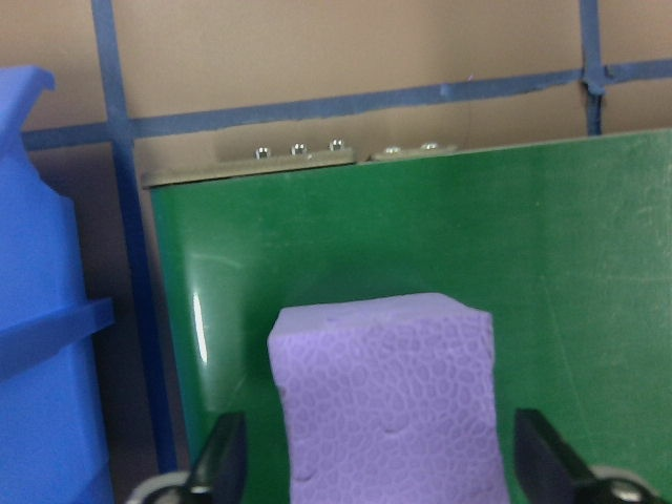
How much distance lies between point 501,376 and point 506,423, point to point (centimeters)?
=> 1.9 cm.
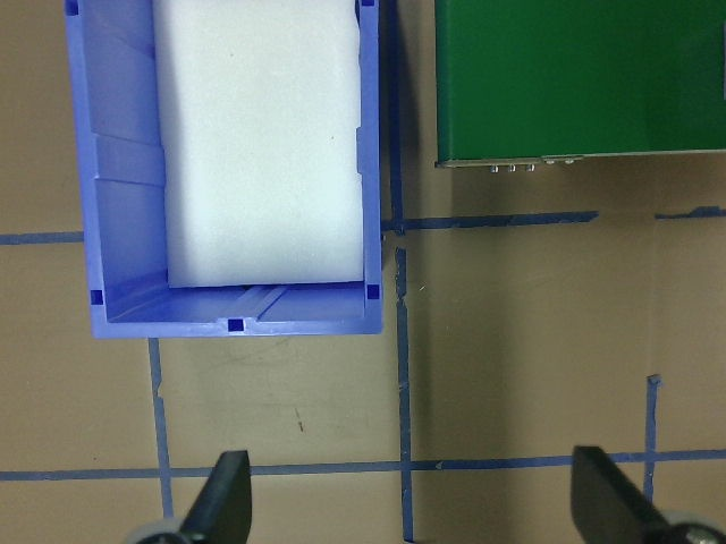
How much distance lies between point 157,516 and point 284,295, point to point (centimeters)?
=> 28.7 cm.
